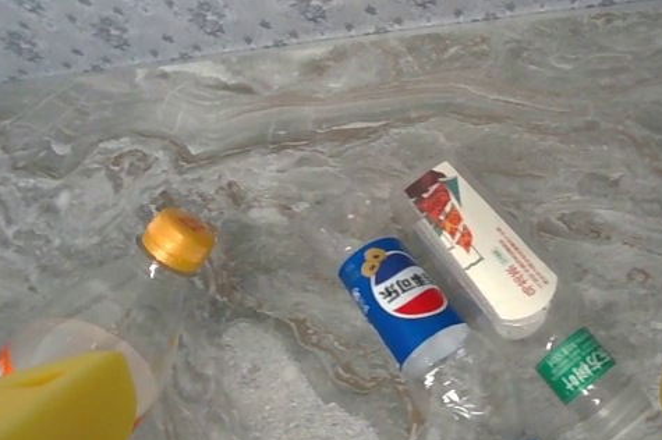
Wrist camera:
### Panning a tight window horizontally from the white-label bottle at (481, 249) toward the green-label bottle at (583, 369): is that a pan to the left or right?
right

### If you index the photo as a matrix with rows counted from the top, does the blue-label bottle at (400, 302) sit in an earlier row than the green-label bottle at (583, 369)?
yes

### Setting something down next to the green-label bottle at (583, 369) but not between the green-label bottle at (583, 369) and the blue-label bottle at (400, 302), which side of the green-label bottle at (583, 369) should it go, left or right?
right

### If the gripper moved sideways into the white-label bottle at (481, 249), which side of the gripper, left or right, would lead into the contact, as the camera sees it?
right

